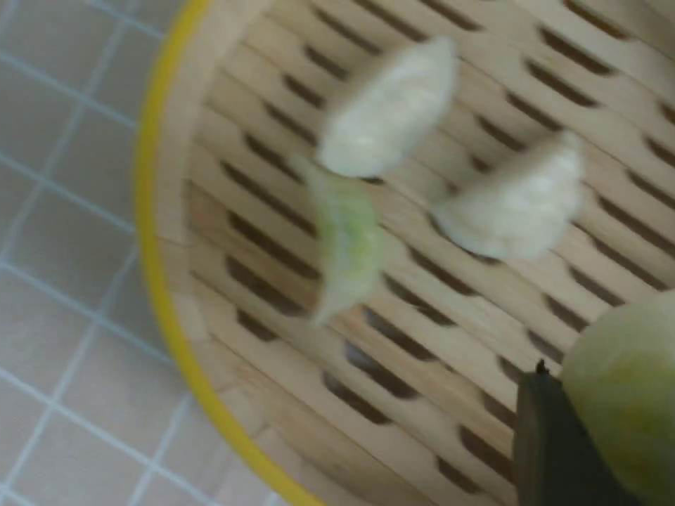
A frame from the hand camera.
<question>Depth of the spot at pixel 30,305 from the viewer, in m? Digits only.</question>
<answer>0.270</answer>
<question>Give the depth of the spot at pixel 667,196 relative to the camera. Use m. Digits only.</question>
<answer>0.223</answer>
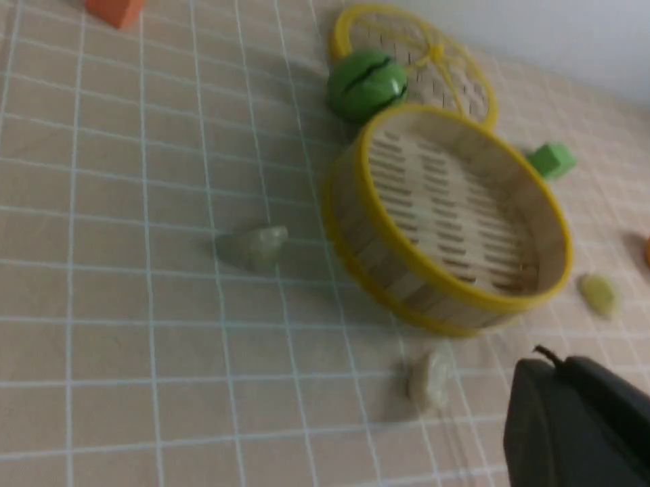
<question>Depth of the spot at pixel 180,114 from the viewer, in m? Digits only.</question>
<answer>0.483</answer>
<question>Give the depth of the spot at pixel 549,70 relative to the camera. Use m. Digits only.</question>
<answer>0.857</answer>
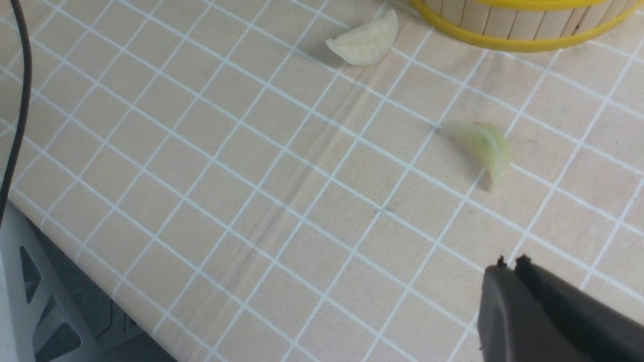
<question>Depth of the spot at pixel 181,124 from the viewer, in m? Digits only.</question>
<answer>0.403</answer>
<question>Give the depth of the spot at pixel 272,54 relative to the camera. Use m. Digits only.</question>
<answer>0.406</answer>
